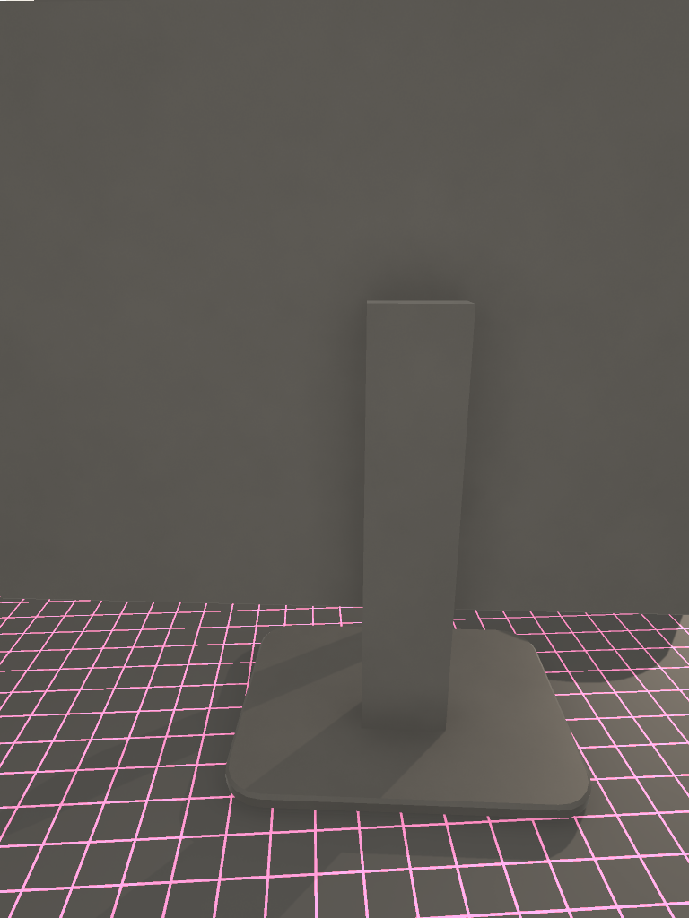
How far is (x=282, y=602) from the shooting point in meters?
0.387

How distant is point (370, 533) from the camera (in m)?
0.340

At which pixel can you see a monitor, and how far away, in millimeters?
[242, 357], 337 millimeters

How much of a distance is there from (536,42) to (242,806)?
43.4 centimetres

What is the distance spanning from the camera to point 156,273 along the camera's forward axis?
0.324 metres

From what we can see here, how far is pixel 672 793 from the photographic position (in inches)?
13.74

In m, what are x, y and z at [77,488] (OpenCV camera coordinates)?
(-0.167, 0.018, 0.367)

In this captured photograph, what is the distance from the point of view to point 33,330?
337 millimetres

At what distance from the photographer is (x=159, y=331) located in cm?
33.4

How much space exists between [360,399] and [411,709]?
20.3 cm

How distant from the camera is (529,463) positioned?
0.350m

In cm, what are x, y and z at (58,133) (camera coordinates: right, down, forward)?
(-14.8, -16.9, 30.4)

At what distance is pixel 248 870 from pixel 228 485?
0.679ft

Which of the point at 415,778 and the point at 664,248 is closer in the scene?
the point at 664,248

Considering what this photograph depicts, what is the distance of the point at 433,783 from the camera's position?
34.3 cm

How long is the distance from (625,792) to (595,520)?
0.532 ft

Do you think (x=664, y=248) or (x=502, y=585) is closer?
(x=664, y=248)

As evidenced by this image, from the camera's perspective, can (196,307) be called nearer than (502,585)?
Yes
